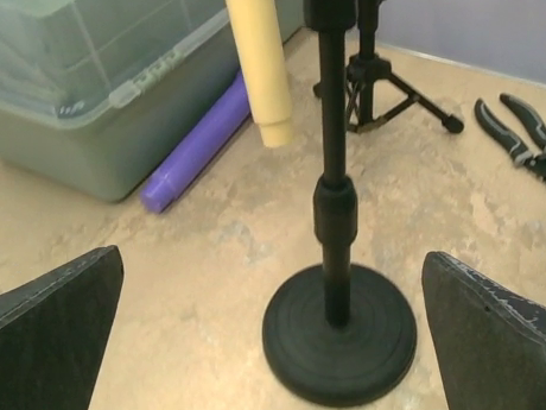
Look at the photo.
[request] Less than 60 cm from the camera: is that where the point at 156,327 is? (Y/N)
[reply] Y.
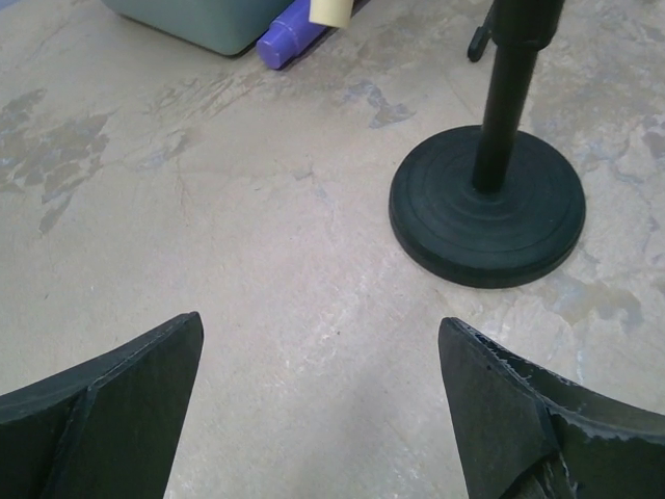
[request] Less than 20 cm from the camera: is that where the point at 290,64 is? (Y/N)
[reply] N.
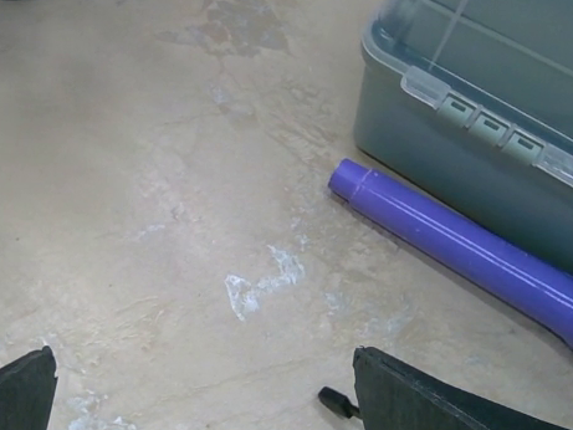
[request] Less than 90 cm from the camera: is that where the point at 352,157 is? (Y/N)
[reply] Y.
